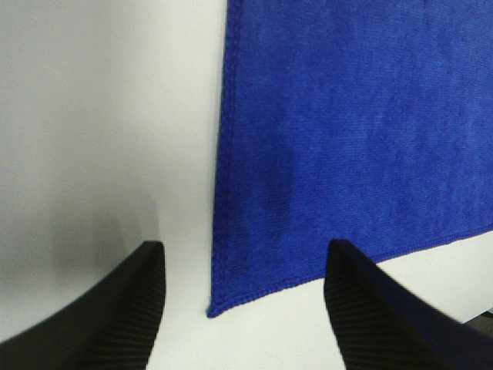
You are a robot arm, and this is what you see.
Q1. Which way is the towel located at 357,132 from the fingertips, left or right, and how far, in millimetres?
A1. Right by 48 millimetres

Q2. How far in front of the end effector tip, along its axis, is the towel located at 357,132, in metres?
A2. Approx. 0.055 metres

